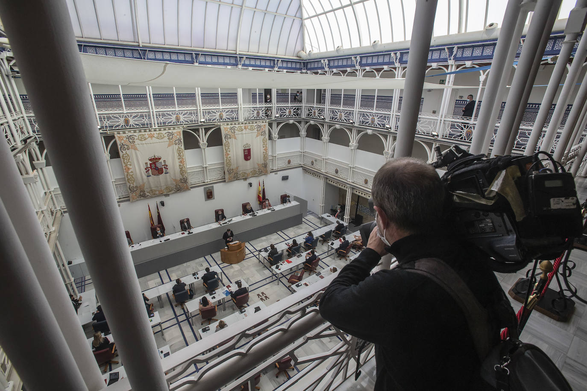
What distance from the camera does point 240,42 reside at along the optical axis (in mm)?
14258

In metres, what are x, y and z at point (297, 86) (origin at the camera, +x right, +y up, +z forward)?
(0.07, 1.66, 4.32)

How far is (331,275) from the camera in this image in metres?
2.03

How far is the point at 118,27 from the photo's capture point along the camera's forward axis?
11.4m

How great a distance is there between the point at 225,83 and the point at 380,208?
109 inches

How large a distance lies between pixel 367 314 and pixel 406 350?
22 centimetres

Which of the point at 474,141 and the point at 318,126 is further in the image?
the point at 318,126

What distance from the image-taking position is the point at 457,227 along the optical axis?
133 centimetres

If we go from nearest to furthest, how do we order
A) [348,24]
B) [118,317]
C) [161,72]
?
[118,317]
[161,72]
[348,24]

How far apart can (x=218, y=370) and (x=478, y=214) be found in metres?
1.50

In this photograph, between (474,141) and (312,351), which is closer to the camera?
(474,141)

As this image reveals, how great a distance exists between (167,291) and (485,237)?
374 inches

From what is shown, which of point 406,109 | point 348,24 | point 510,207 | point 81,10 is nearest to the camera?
point 510,207

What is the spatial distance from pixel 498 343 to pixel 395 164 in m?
0.90

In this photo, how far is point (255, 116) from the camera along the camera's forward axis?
1456cm

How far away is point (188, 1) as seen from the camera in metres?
12.2

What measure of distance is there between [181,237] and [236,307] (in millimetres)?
3856

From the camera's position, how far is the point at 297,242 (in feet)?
40.2

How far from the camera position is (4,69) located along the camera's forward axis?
327 inches

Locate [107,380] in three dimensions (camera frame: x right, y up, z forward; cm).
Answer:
(-345, -344, 525)

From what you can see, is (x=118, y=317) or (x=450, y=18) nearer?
(x=118, y=317)

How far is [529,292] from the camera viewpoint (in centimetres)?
153

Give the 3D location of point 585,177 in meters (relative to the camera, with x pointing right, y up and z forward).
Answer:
(10.25, 0.62, 9.90)
